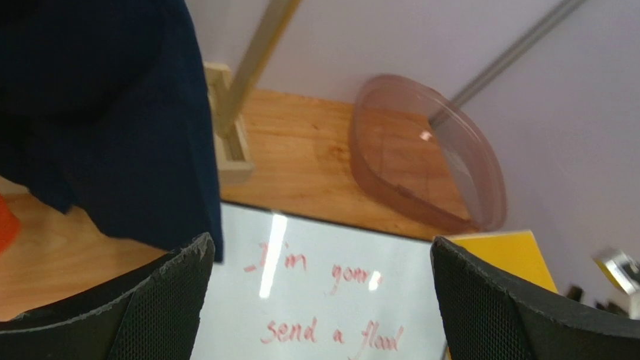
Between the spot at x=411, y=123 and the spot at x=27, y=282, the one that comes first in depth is the spot at x=27, y=282.
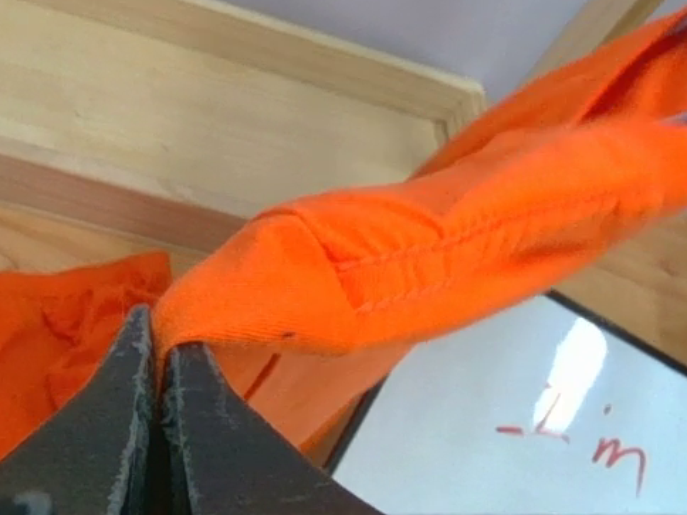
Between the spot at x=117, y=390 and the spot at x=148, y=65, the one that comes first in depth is the spot at x=117, y=390.
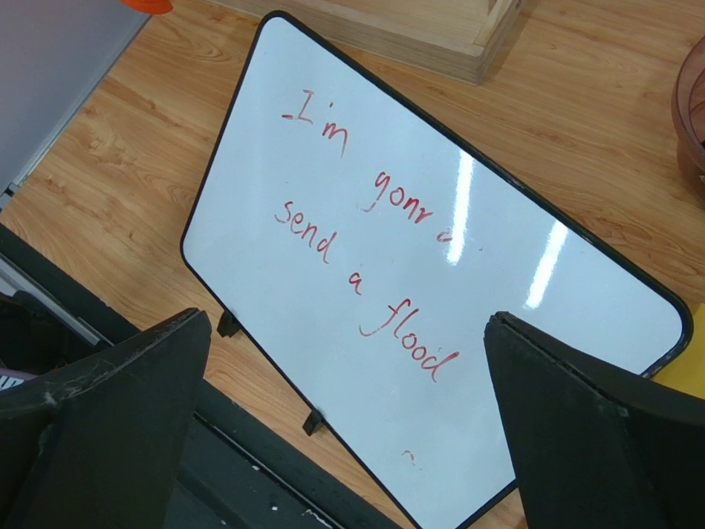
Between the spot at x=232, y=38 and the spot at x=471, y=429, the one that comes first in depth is the spot at x=471, y=429.
